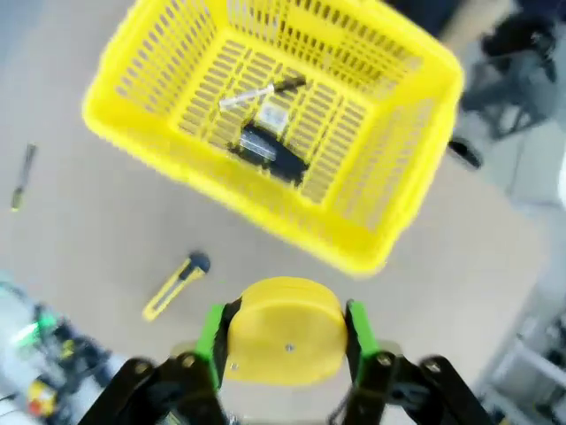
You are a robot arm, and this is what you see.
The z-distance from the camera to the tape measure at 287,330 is 4.9 inches.
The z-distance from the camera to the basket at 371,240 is 12.6 inches.
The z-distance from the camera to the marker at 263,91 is 17.6 inches.
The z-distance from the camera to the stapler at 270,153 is 17.9 inches.
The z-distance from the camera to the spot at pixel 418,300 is 20.3 inches.
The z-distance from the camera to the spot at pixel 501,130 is 55.7 inches.
